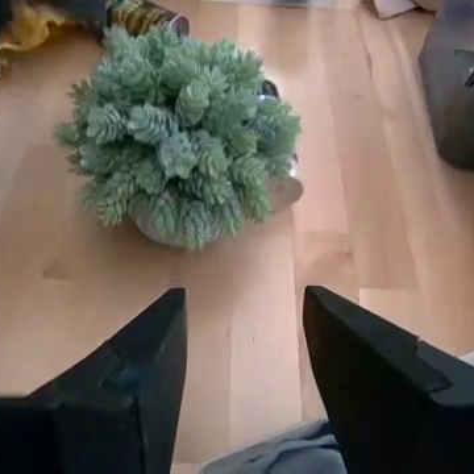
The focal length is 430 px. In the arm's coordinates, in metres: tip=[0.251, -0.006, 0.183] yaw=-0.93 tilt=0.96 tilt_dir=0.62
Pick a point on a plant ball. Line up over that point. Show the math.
Plant ball: at (181, 132)
Spot straight below the gripper: (208, 438)
Offset right in the image ≈ -0.018 m
Offset up in the image ≈ 0.136 m
Image right, in the arm's axes = (cos(yaw), sin(yaw)) = (cos(-0.93), sin(-0.93)) = (0.598, -0.802)
Image up, in the arm's axes = (-sin(yaw), cos(yaw)) = (0.802, 0.598)
Move = offset right × image right + offset up × image up = -0.018 × (0.598, -0.802) + 0.136 × (0.802, 0.598) = (0.098, 0.096) m
New position = tip + move = (0.251, -0.006) + (0.098, 0.096) = (0.349, 0.090) m
Distance to move = √(0.098² + 0.096²) = 0.137 m
Lined up before the move (within 0.02 m)? 0.137 ≥ 0.02, so no
